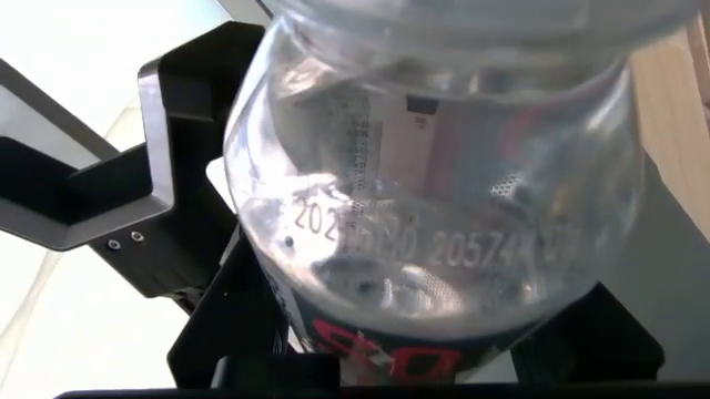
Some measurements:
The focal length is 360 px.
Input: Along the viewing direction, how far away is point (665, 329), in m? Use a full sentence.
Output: Point (665, 329) lies at roughly 1.071 m from the camera.
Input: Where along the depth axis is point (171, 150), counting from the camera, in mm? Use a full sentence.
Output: The z-distance from the camera to point (171, 150) is 189 mm.
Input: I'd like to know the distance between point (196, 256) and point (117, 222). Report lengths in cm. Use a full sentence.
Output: The distance of point (196, 256) from point (117, 222) is about 5.5 cm.
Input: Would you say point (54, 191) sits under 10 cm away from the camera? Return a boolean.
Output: False
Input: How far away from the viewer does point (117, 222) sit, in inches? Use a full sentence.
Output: The estimated depth of point (117, 222) from the camera is 8.7 in.
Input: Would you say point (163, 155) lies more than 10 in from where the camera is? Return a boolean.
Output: False
